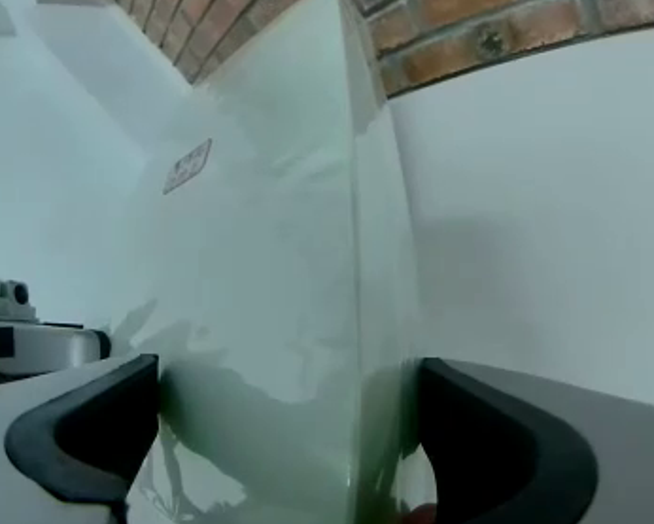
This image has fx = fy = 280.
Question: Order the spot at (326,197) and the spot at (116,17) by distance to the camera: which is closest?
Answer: the spot at (326,197)

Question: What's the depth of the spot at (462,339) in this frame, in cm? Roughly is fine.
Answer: ~19 centimetres

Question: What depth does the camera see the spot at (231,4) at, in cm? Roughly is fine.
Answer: ~33 centimetres

